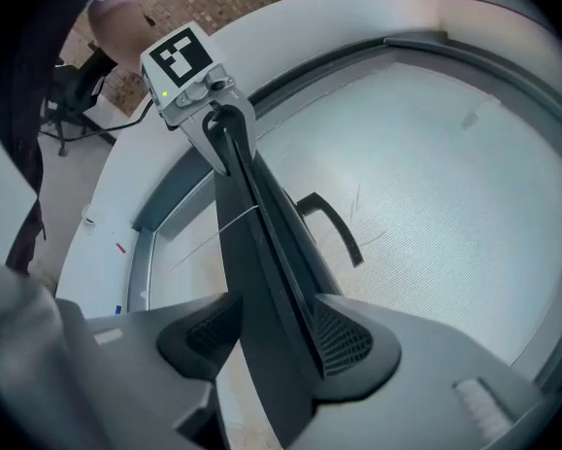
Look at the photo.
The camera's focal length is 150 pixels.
Prompt: For this photo, is pixel x=376, y=215 or pixel x=381, y=277 closer to the camera?
Response: pixel x=381, y=277

Prompt: Estimate the distance from the camera to pixel x=381, y=248.
Response: about 0.175 m

Prompt: How much distance separates the camera from pixel x=211, y=94?
Response: about 0.135 m

Prompt: I want to know how far pixel x=342, y=256 is from the camera.
Response: about 0.195 m

Prompt: Compare the depth of pixel x=183, y=97 and pixel x=249, y=104; which is closer to the camera?
Response: pixel x=183, y=97

